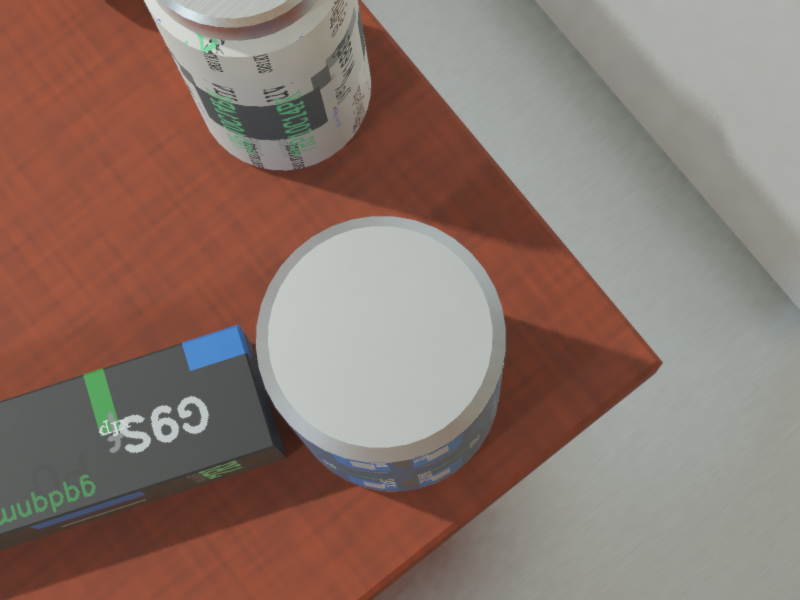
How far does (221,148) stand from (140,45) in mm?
50

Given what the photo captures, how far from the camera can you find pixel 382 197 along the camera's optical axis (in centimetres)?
63.4

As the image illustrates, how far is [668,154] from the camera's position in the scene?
1299 millimetres

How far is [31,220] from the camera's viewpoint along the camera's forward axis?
0.637 m

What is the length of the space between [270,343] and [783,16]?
0.518 meters

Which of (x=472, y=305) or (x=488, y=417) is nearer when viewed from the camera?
(x=472, y=305)

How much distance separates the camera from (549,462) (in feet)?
4.142

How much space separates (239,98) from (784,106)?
0.556 meters

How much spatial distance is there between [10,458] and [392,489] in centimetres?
12.9

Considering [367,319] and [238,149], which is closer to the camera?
[367,319]

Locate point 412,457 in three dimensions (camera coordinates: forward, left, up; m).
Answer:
(0.509, -0.004, -0.046)

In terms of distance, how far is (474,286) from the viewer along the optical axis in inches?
20.25

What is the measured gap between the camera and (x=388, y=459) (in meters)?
0.509

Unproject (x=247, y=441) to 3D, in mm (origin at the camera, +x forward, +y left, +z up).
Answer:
(581, 51, -47)

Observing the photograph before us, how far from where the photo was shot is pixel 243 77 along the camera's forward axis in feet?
1.728

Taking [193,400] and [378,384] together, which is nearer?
[378,384]

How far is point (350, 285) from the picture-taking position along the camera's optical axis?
51.6cm
